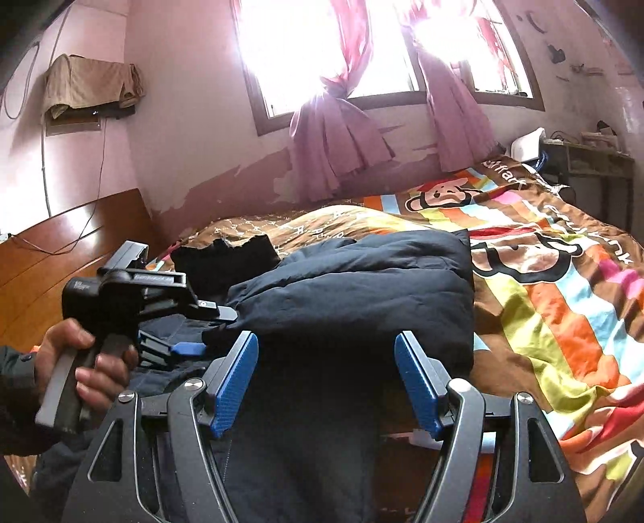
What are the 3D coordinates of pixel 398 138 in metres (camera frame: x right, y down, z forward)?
(0.357, -0.632, 1.029)

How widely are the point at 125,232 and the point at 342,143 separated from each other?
1.231 metres

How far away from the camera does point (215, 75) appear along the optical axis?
3.086ft

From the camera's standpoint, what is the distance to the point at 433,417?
2.58 inches

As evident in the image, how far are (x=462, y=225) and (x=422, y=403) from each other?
2.150 feet

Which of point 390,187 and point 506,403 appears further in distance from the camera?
point 390,187

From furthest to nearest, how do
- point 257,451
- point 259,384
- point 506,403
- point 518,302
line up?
point 518,302 → point 259,384 → point 257,451 → point 506,403

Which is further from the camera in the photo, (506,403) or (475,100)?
(475,100)

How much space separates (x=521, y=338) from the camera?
239mm

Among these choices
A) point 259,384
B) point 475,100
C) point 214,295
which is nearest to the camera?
point 259,384

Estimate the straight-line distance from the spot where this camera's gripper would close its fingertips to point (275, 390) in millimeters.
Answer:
83

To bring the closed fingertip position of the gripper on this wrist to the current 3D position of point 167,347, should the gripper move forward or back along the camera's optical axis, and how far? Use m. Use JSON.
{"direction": "forward", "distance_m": 0.096}

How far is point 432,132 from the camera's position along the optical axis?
993mm

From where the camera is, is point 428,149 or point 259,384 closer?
point 259,384

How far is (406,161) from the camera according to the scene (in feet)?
3.492

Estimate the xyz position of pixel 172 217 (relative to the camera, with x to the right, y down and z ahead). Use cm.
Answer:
(-93.5, -33.0, 130.3)

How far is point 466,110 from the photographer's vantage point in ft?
2.825

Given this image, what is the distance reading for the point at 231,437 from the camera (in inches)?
5.87

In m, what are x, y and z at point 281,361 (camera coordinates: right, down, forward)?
(-0.034, 0.075, 0.194)

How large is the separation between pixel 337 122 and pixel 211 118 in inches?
27.06

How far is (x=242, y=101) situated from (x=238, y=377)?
1.359 m

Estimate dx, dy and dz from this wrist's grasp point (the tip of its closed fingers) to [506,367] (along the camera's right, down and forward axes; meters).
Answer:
(0.156, 0.046, 0.030)

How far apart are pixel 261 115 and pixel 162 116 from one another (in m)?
0.671

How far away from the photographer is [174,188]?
1227mm

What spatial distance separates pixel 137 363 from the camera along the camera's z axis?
0.522 ft

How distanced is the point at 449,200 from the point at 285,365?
0.877 m

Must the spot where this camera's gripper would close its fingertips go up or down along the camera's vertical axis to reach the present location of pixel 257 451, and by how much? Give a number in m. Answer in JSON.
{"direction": "down", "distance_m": 0.090}
